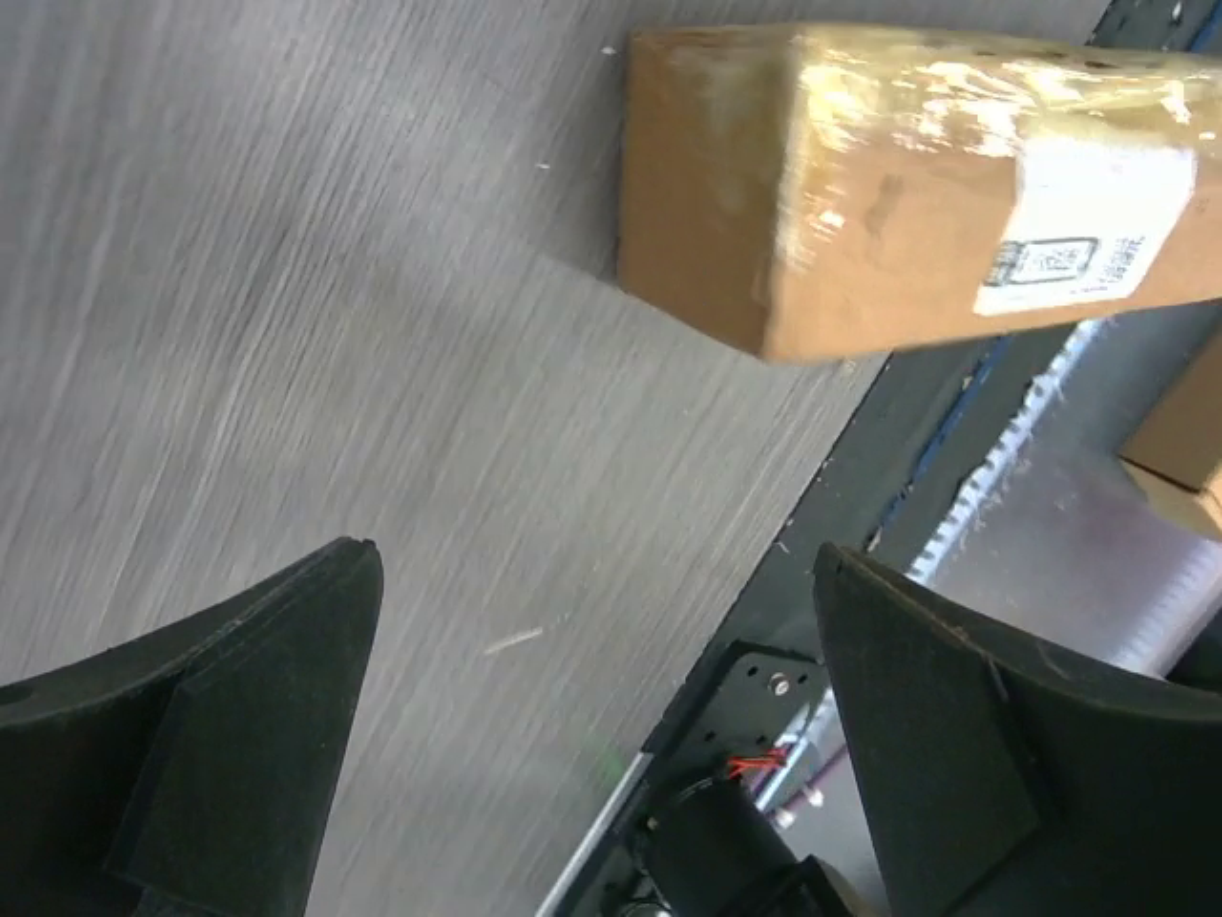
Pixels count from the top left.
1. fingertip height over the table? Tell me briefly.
The tool tip's height over the table is 9.6 cm.
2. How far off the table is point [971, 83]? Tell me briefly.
Relative to the table, the height of point [971, 83] is 7.3 cm.
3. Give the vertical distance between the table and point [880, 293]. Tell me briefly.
Point [880, 293] is 7.4 cm above the table.
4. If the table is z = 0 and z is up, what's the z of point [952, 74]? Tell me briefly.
Point [952, 74] is 7.3 cm above the table.
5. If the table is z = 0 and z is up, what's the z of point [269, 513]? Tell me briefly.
Measured up from the table, point [269, 513] is at 0.0 cm.
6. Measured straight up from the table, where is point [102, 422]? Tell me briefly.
Measured up from the table, point [102, 422] is at 0.0 cm.
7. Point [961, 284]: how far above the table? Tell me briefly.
Relative to the table, the height of point [961, 284] is 7.5 cm.
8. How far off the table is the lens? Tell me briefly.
The lens's height over the table is 20.3 cm.
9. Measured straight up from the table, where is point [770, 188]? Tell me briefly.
Measured up from the table, point [770, 188] is at 6.8 cm.
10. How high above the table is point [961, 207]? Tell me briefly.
Measured up from the table, point [961, 207] is at 7.5 cm.
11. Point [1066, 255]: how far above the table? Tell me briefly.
Measured up from the table, point [1066, 255] is at 7.6 cm.
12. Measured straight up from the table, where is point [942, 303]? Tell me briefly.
Point [942, 303] is 7.4 cm above the table.
